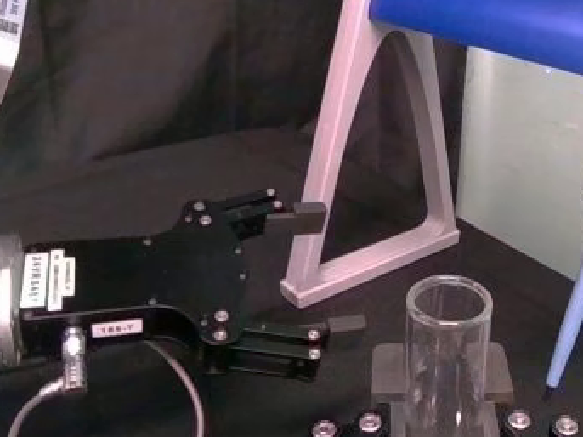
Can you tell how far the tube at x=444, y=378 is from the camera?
5.4 in.
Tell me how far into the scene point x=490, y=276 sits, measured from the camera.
21.0 in.
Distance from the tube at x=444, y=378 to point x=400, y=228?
18.8 in.
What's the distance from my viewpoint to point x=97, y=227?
24.9 in.
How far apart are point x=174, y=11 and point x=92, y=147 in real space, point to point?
6.8 in.
